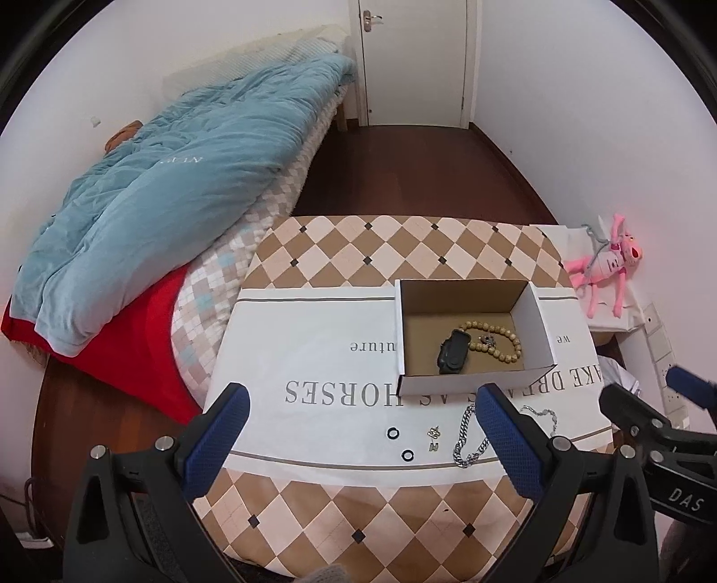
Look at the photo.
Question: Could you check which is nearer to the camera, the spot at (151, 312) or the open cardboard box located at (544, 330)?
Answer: Pretty sure it's the open cardboard box located at (544, 330).

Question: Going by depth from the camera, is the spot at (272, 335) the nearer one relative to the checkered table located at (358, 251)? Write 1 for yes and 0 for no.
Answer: 1

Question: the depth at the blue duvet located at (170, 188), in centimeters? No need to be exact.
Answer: Somewhere near 35 centimeters.

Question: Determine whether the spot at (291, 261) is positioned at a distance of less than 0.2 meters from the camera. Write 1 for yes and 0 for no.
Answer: 0

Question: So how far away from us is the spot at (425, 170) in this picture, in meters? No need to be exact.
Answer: Around 1.45 meters.

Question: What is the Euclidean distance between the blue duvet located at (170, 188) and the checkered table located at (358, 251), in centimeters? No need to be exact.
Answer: Around 35 centimeters.

